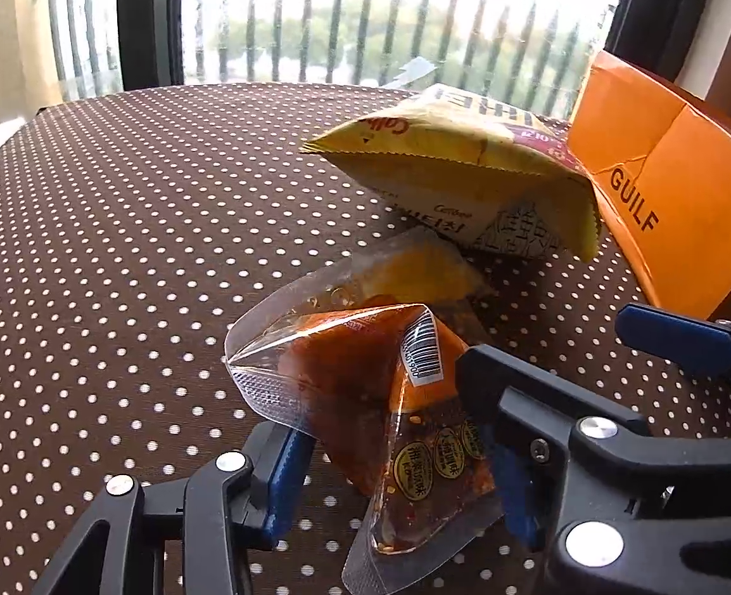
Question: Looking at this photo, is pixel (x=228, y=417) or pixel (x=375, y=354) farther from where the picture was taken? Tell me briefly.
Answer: pixel (x=228, y=417)

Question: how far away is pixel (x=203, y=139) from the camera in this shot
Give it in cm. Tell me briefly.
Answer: Somewhere near 26.4 centimeters.

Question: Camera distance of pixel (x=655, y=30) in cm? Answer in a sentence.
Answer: Its depth is about 36.6 centimeters.

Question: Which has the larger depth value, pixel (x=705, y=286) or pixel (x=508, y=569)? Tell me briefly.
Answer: Probably pixel (x=705, y=286).

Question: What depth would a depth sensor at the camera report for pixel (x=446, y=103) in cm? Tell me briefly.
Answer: Roughly 16.5 centimeters from the viewpoint.

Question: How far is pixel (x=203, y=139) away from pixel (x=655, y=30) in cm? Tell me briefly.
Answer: Roughly 63.8 centimeters.

